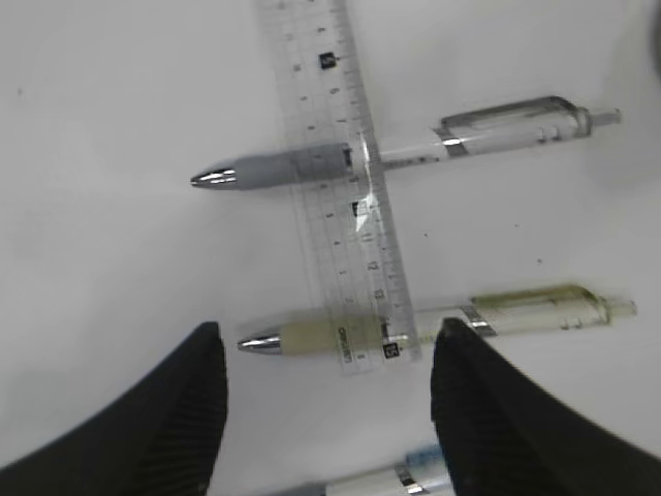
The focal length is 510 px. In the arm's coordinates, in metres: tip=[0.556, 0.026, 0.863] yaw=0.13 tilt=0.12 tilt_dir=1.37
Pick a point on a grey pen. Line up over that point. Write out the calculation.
Grey pen: pixel (289, 166)
Where the gripper would land: (317, 244)
Offset right in the picture ≈ -0.010 m
Offset up in the picture ≈ 0.026 m
Picture right, in the arm's axes = (cos(yaw), sin(yaw)) = (cos(0.13), sin(0.13)) = (0.992, 0.130)
Picture up, in the arm's axes = (-sin(yaw), cos(yaw)) = (-0.130, 0.992)
Move = offset right × picture right + offset up × picture up = -0.010 × (0.992, 0.130) + 0.026 × (-0.130, 0.992) = (-0.013, 0.024) m
Goal = tip + move = (0.556, 0.026) + (-0.013, 0.024) = (0.543, 0.050) m
Distance to move = √((-0.013)² + 0.024²) = 0.027 m
Already lined up (within 0.02 m)? 0.027 ≥ 0.02, so no
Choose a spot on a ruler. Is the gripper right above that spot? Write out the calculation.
Ruler: pixel (331, 155)
Where the gripper would land: (317, 244)
Offset right in the picture ≈ 0.005 m
Offset up in the picture ≈ 0.031 m
Picture right, in the arm's axes = (cos(yaw), sin(yaw)) = (cos(0.13), sin(0.13)) = (0.992, 0.130)
Picture up, in the arm's axes = (-sin(yaw), cos(yaw)) = (-0.130, 0.992)
Move = offset right × picture right + offset up × picture up = 0.005 × (0.992, 0.130) + 0.031 × (-0.130, 0.992) = (0.001, 0.031) m
Goal = tip + move = (0.556, 0.026) + (0.001, 0.031) = (0.557, 0.057) m
Distance to move = √(0.001² + 0.031²) = 0.031 m
Lined up (within 0.02 m)? 0.031 ≥ 0.02, so no
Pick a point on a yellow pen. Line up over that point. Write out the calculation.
Yellow pen: pixel (515, 307)
Where the gripper would land: (317, 244)
Offset right in the picture ≈ 0.074 m
Offset up in the picture ≈ -0.026 m
Picture right, in the arm's axes = (cos(yaw), sin(yaw)) = (cos(0.13), sin(0.13)) = (0.992, 0.130)
Picture up, in the arm's axes = (-sin(yaw), cos(yaw)) = (-0.130, 0.992)
Move = offset right × picture right + offset up × picture up = 0.074 × (0.992, 0.130) + (-0.026) × (-0.130, 0.992) = (0.077, -0.016) m
Goal = tip + move = (0.556, 0.026) + (0.077, -0.016) = (0.633, 0.010) m
Distance to move = √(0.077² + (-0.016)²) = 0.079 m
Already lined up (within 0.02 m)? 0.079 ≥ 0.02, so no
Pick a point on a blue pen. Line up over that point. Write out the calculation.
Blue pen: pixel (413, 477)
Where the gripper would land: (317, 244)
Offset right in the picture ≈ 0.038 m
Offset up in the picture ≈ -0.096 m
Picture right, in the arm's axes = (cos(yaw), sin(yaw)) = (cos(0.13), sin(0.13)) = (0.992, 0.130)
Picture up, in the arm's axes = (-sin(yaw), cos(yaw)) = (-0.130, 0.992)
Move = offset right × picture right + offset up × picture up = 0.038 × (0.992, 0.130) + (-0.096) × (-0.130, 0.992) = (0.050, -0.090) m
Goal = tip + move = (0.556, 0.026) + (0.050, -0.090) = (0.606, -0.064) m
Distance to move = √(0.050² + (-0.090)²) = 0.103 m
Already lined up (within 0.02 m)? 0.103 ≥ 0.02, so no
